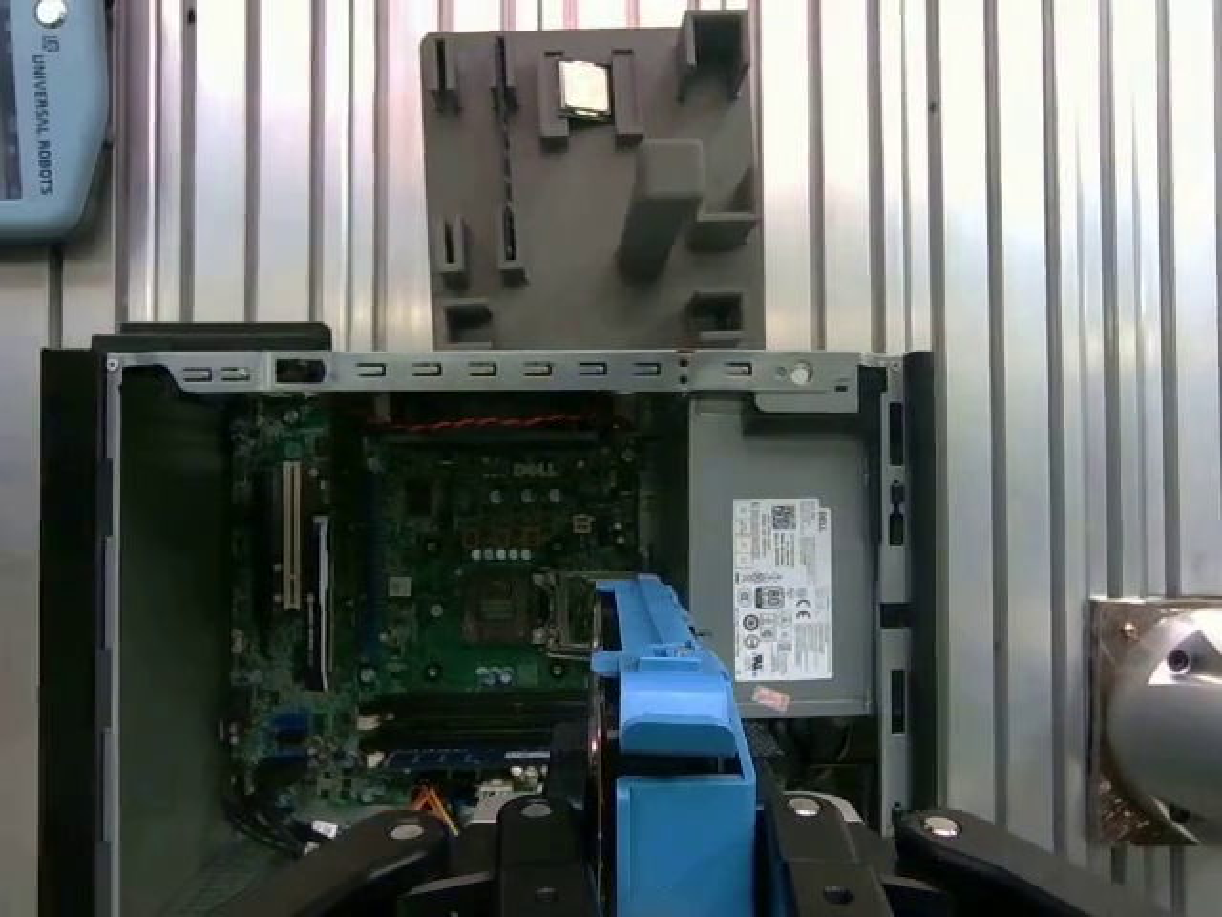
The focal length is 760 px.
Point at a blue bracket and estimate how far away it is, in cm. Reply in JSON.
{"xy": [684, 830], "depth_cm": 11.6}
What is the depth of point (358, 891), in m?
0.095
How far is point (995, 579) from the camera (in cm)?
49.3
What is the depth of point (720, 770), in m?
0.122
